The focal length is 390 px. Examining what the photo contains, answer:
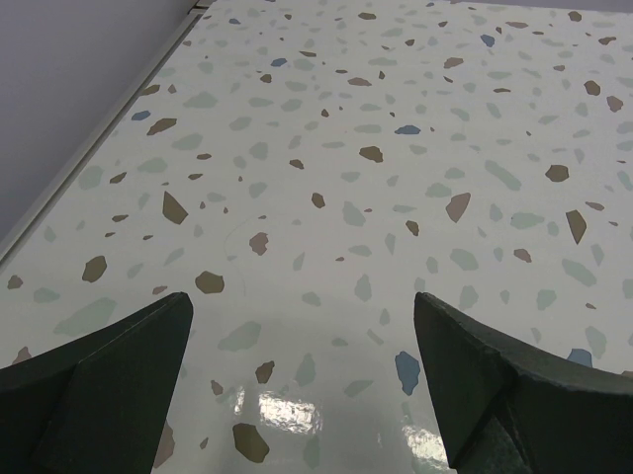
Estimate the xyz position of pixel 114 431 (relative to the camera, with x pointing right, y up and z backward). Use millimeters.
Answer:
(-50, -46, -92)

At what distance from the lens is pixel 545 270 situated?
22.6 centimetres

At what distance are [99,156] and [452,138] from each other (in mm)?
271

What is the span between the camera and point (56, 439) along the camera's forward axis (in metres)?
0.073

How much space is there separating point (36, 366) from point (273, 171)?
0.214 metres

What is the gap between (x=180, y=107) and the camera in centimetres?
32.4

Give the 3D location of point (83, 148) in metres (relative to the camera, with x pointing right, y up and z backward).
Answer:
(-0.201, 0.077, -0.321)

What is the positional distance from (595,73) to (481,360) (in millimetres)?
354

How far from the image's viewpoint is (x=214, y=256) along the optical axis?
0.240m

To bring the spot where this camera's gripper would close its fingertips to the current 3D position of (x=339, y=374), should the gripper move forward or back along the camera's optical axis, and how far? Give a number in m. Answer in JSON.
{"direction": "forward", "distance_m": 0.049}

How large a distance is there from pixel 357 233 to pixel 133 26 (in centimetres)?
33.6

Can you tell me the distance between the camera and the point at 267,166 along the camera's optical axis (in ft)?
0.924

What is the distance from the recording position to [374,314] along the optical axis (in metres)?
0.215

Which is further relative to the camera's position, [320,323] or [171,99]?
[171,99]

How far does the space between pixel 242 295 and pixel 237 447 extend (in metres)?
0.079

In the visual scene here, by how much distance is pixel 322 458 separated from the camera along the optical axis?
0.578 feet

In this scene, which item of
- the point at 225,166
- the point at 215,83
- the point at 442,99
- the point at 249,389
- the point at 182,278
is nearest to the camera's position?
the point at 249,389

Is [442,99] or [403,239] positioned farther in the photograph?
[442,99]

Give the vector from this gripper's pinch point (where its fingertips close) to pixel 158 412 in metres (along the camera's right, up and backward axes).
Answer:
(-0.042, -0.029, 0.030)

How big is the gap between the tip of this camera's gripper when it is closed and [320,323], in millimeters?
69

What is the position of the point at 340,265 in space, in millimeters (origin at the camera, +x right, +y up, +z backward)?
(11, -15, -233)

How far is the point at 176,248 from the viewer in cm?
24.4

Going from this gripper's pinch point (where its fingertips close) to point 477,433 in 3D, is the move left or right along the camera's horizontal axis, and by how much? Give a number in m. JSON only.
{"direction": "right", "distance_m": 0.046}

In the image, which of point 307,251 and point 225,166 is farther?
point 225,166

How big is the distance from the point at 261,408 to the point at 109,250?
14.3cm

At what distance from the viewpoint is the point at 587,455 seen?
58 millimetres

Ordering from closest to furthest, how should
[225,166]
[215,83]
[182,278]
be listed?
[182,278] → [225,166] → [215,83]
